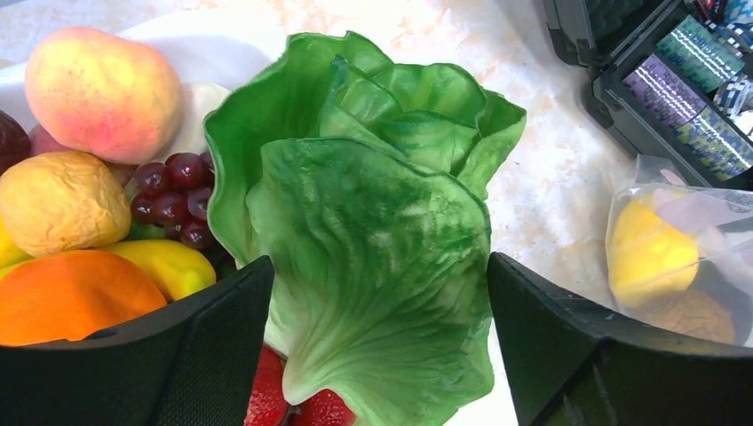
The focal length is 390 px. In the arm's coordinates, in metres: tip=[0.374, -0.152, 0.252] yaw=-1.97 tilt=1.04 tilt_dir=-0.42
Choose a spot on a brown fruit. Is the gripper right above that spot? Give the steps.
Brown fruit: pixel (14, 157)
Going straight down, the gripper lands at: (382, 262)
Gap right in the picture ≈ -0.214 m
Gap up in the picture ≈ 0.063 m
Picture right, in the arm's axes = (cos(yaw), sin(yaw)) = (cos(-1.97), sin(-1.97)) = (-0.389, -0.921)
Picture up, in the arm's axes = (-sin(yaw), cos(yaw)) = (0.921, -0.389)
Move = gap right × picture right + gap up × picture up = -0.214 × (-0.389, -0.921) + 0.063 × (0.921, -0.389) = (0.141, 0.173) m
Goal = tip + move = (0.374, -0.152) + (0.141, 0.173) = (0.515, 0.021) m
Distance to move = √(0.141² + 0.173²) = 0.223 m
Lined up (within 0.02 m)? 0.223 ≥ 0.02, so no
